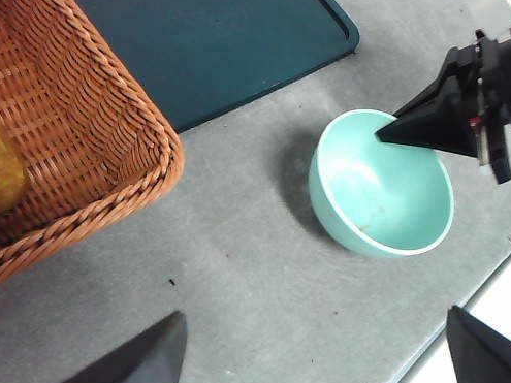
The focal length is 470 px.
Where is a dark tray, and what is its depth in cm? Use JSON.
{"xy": [213, 35], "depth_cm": 42.0}
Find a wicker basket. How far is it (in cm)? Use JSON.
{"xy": [102, 154], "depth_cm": 32.6}
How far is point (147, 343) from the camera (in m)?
0.102
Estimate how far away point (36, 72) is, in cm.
33.7
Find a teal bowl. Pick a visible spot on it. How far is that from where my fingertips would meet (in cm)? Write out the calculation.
Where the fingertips would meet: pixel (322, 321), depth ~ 12.3 cm
Teal bowl: pixel (380, 195), depth ~ 40.7 cm
Ahead = object depth - fingertip depth = 40.7 - 12.3 = 28.4 cm
Right of the fingertips ~ 5.3 cm
Down from the fingertips ~ -4.1 cm
Distance = sqrt(ahead**2 + right**2 + down**2) = sqrt(28.4**2 + 5.3**2 + (-4.1)**2) = 29.2 cm
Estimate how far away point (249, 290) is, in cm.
33.9
